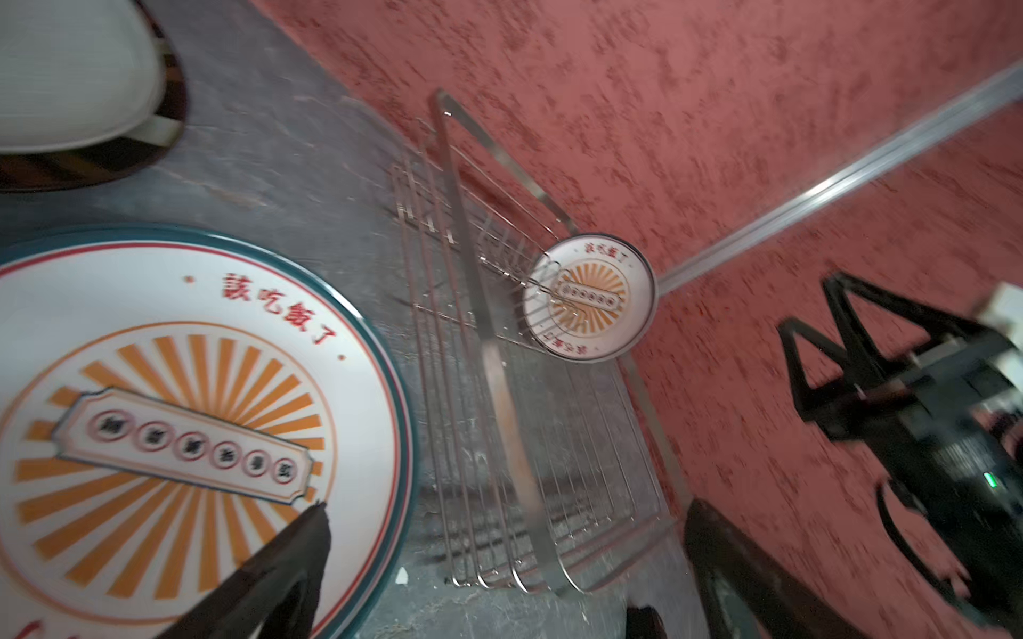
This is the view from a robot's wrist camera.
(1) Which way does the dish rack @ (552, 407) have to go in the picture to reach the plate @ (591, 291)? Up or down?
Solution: Up.
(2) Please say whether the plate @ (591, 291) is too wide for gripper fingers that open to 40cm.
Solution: Nope.
